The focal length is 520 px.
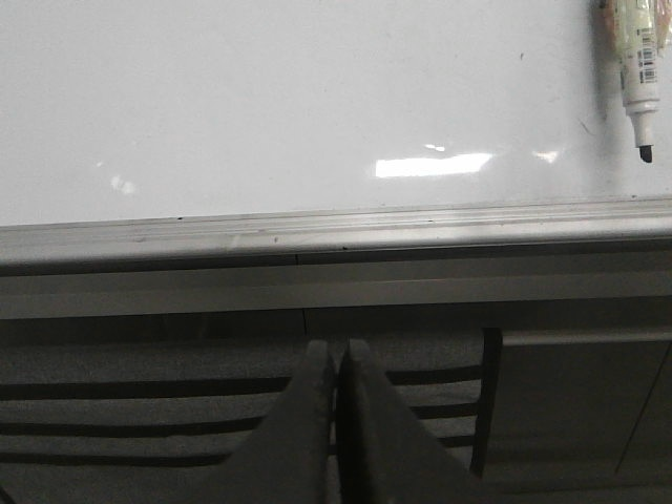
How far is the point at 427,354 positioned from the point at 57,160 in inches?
9.65

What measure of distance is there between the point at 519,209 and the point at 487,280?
0.141 ft

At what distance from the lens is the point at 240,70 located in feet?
0.824

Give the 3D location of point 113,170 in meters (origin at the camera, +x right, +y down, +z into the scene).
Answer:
(-0.110, -0.030, 0.258)

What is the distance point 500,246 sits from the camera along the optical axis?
249 millimetres

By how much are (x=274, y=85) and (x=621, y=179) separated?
0.558 ft

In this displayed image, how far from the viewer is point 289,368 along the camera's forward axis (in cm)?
34.9

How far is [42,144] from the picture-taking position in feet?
0.848

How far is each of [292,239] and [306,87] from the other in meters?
0.074

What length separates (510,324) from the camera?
33.1 cm

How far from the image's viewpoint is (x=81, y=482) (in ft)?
1.415

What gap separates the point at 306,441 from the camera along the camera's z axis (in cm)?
7.4

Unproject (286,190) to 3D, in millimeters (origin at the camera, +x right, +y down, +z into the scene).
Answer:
(-25, -20, 254)

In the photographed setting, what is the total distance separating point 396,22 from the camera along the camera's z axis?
24.6 centimetres
